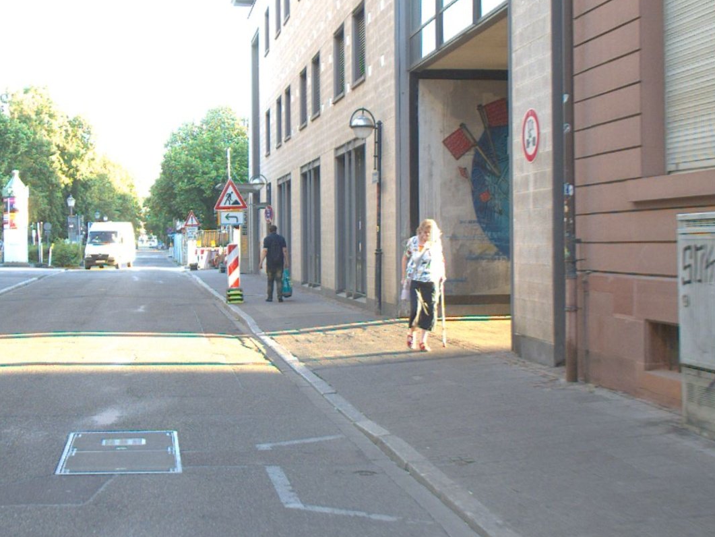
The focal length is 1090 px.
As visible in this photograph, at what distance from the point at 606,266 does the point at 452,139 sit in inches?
360

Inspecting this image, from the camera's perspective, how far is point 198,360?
14.3 m

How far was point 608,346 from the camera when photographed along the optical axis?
1065 cm

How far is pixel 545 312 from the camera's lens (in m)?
12.4

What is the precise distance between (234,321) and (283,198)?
579 inches

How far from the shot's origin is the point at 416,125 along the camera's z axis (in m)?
19.5

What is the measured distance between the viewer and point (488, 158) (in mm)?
19770

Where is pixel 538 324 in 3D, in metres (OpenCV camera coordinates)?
(2.05, 0.60, 12.62)

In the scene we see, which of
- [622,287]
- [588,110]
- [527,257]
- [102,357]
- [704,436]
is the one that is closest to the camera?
[704,436]

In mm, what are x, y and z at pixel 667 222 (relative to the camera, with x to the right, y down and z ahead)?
(2623, -370, 9532)

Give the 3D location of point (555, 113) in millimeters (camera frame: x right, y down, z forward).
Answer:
(2138, -1603, 12023)

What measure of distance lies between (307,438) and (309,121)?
2207 centimetres

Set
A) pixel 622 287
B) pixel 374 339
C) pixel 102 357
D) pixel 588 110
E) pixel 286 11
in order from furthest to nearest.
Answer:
pixel 286 11
pixel 374 339
pixel 102 357
pixel 588 110
pixel 622 287

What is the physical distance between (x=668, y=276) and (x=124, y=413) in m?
4.89

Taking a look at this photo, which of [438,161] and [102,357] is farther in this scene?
[438,161]

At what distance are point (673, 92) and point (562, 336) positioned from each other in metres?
3.28

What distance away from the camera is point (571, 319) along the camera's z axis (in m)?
11.0

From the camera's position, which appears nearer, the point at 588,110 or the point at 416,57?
the point at 588,110

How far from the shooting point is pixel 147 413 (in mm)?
9784

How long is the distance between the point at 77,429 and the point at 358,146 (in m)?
15.2

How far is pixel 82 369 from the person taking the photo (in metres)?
13.0

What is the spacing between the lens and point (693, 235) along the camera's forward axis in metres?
8.27

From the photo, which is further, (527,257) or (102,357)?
(102,357)
